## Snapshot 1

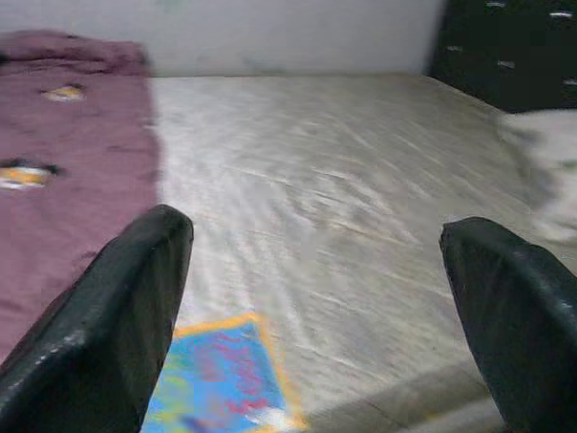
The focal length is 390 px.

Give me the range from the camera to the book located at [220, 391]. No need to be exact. That's 44 cm.
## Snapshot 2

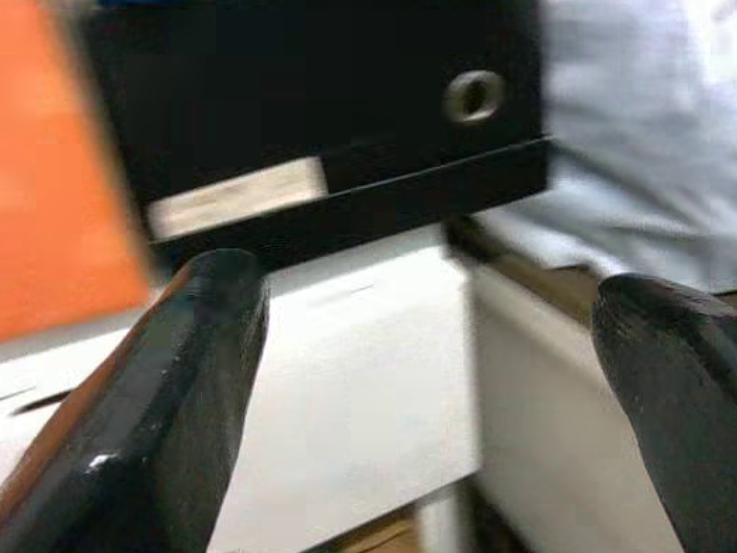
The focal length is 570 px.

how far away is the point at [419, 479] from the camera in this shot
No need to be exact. Its depth is about 37 cm.
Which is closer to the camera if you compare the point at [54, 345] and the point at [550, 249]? The point at [54, 345] is nearer the lens.
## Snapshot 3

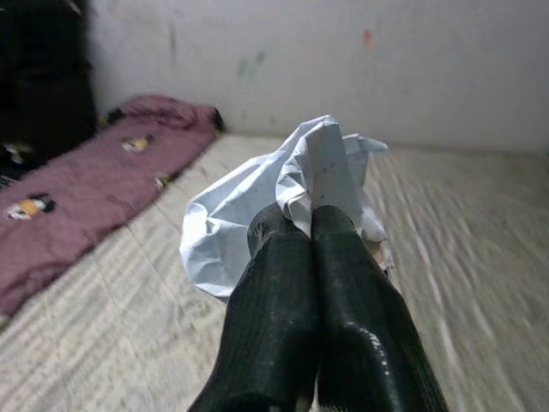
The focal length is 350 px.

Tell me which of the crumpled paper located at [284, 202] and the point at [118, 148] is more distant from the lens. the point at [118, 148]
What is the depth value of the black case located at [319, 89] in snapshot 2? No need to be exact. 24 cm, roughly.
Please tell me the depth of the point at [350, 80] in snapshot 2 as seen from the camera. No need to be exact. 24 cm, roughly.
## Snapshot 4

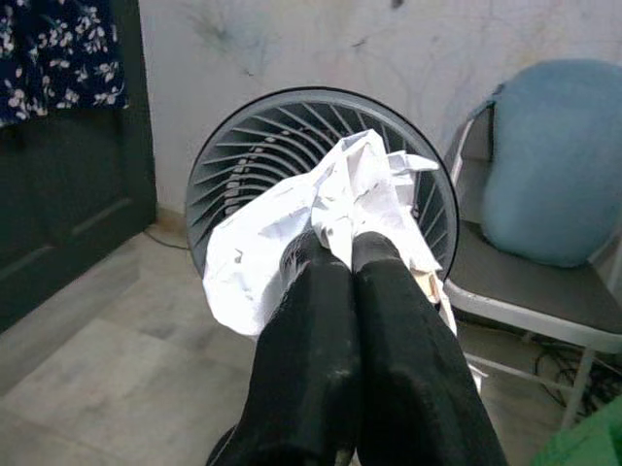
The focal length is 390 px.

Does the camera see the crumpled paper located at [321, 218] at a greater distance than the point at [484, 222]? No
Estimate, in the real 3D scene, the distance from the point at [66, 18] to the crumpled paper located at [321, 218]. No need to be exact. That's roughly 106 cm.
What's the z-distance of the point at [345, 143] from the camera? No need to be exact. Depth: 11 cm.
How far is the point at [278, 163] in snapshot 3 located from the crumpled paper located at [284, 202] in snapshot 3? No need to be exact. About 3 cm.
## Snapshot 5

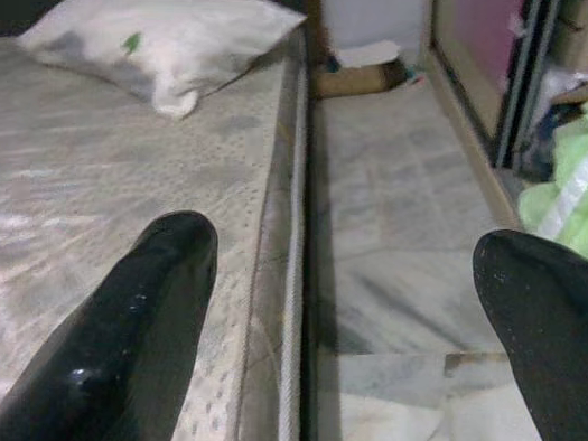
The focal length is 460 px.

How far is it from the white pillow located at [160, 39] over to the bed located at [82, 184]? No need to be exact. 34 cm or so.
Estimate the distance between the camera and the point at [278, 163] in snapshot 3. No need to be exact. The depth is 11 cm.
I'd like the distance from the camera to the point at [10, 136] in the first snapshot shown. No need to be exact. Around 86 cm.
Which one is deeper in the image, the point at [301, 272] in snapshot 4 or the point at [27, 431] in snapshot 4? It would be the point at [27, 431] in snapshot 4.
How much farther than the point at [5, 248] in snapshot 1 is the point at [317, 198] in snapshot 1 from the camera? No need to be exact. About 24 cm.
